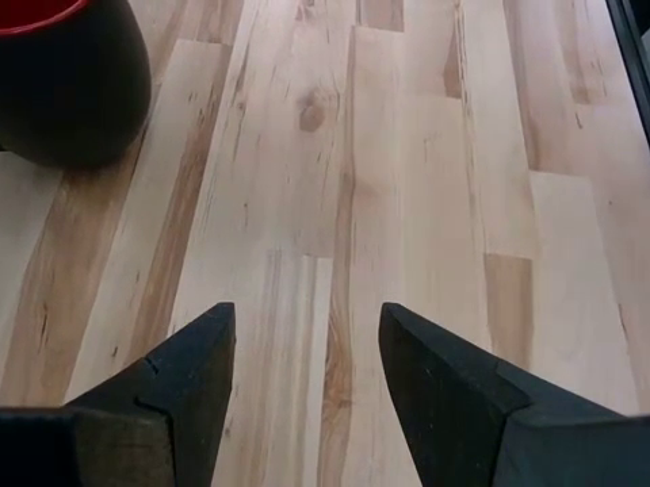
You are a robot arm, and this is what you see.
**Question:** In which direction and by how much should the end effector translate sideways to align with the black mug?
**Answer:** 117 millimeters to the left.

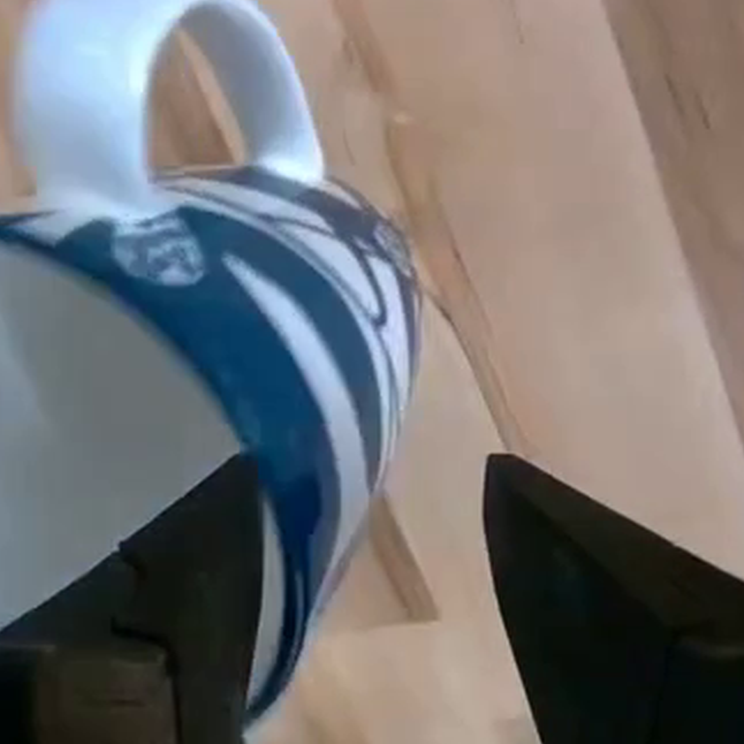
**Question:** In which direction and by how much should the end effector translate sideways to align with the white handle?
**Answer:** 33 millimeters to the left.

